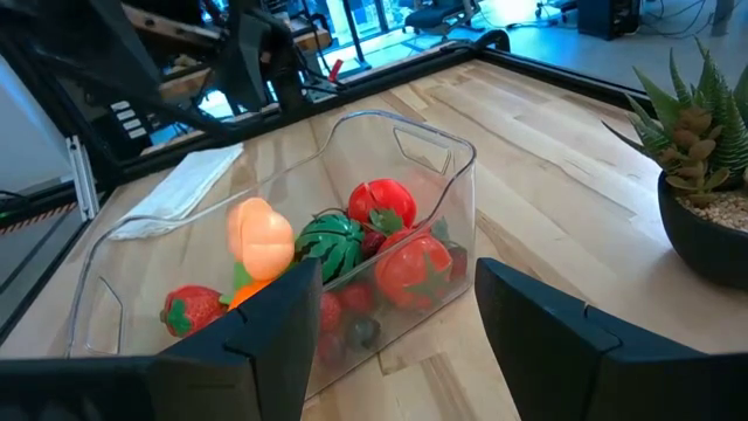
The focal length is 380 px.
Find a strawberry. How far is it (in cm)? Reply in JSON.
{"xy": [193, 308], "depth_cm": 29.3}
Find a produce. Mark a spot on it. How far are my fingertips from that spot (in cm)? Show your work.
Where the fingertips would meet: pixel (409, 275), depth: about 10.9 cm
Produce: pixel (261, 233), depth: about 31.1 cm
Forward = object depth - fingertip depth = 31.1 - 10.9 = 20.2 cm
Right of the fingertips: about -10.2 cm
Down from the fingertips: about 0.0 cm
Straight-line distance = sqrt(forward^2 + right^2 + down^2) = sqrt(20.2^2 + (-10.2)^2 + 0.0^2) = 22.6 cm
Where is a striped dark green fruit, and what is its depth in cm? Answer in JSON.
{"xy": [329, 241], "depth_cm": 29.2}
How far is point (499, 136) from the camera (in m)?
0.47
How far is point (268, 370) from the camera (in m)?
0.06
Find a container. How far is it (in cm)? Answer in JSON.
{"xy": [380, 146], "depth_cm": 37.3}
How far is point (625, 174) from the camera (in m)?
0.35
